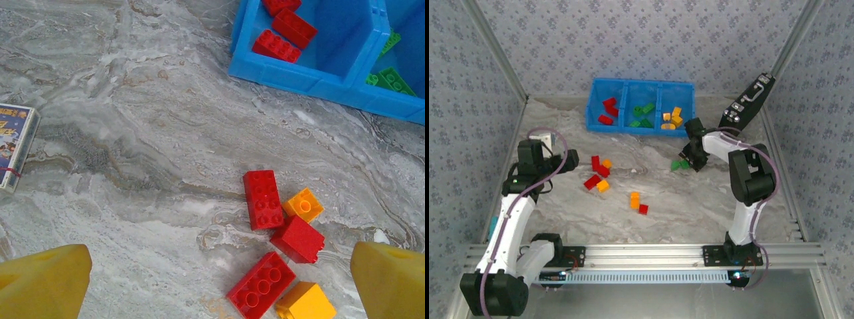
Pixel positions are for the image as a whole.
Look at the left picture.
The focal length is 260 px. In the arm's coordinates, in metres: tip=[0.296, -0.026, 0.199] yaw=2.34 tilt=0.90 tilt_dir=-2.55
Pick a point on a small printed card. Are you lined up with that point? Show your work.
Small printed card: pixel (15, 144)
Spot straight below the gripper: (180, 271)
Gap right in the picture ≈ -0.171 m
Gap up in the picture ≈ 0.113 m
Picture right, in the arm's axes = (cos(yaw), sin(yaw)) = (cos(2.34), sin(2.34)) = (-0.696, 0.718)
Picture up, in the arm's axes = (-sin(yaw), cos(yaw)) = (-0.718, -0.696)
Move = gap right · picture right + gap up · picture up = -0.171 · (-0.696, 0.718) + 0.113 · (-0.718, -0.696) = (0.038, -0.201) m
Goal = tip + move = (0.296, -0.026) + (0.038, -0.201) = (0.334, -0.227) m
Distance to move = √(0.038² + (-0.201)²) = 0.205 m
Lined up (within 0.02 m)? 0.205 ≥ 0.02, so no
